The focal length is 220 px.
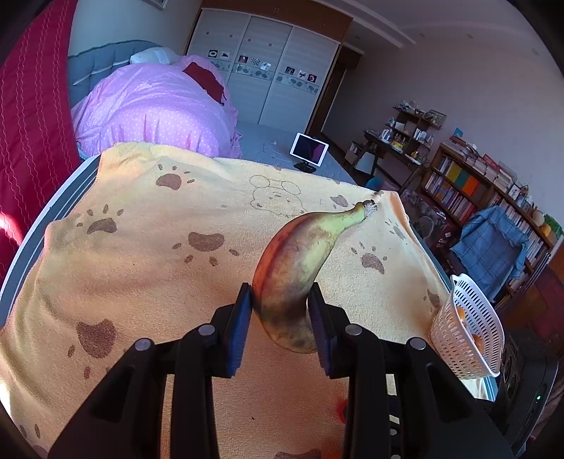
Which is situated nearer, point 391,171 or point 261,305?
point 261,305

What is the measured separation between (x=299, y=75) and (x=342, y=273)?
370.0 cm

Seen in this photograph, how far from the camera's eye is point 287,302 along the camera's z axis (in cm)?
10.3

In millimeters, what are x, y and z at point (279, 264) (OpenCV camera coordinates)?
(0, 15, 100)

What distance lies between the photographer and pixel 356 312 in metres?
0.240

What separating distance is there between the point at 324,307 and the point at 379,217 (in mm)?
395

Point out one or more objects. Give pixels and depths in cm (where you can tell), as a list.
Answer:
- bruised yellow-brown banana [296,268]: 10.0 cm
- basket [465,335]
- yellow paw-print towel [148,282]: 17.7 cm
- pink duvet [159,106]: 68.3 cm
- tablet [309,148]: 141.0 cm

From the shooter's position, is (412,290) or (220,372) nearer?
(220,372)

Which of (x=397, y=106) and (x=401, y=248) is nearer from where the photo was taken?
(x=401, y=248)

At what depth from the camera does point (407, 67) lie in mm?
2354

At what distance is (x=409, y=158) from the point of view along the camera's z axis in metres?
2.003

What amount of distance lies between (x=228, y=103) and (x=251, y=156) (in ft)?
2.531

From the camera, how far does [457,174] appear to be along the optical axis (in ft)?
5.338

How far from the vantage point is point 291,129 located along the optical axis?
347.6 centimetres

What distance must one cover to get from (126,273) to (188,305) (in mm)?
74

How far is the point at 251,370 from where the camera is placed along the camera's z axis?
15.8 cm

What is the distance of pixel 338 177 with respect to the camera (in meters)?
1.638

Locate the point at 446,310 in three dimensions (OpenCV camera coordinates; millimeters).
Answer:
(223, 104, 215)
